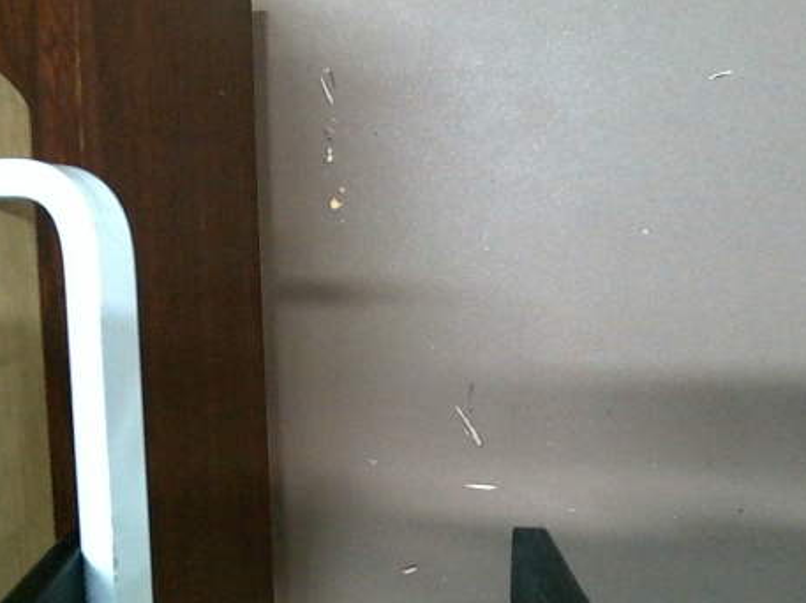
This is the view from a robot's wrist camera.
Is the separation between the white handle and the tool tip below 22 centimetres? Yes or no? Answer: Yes.
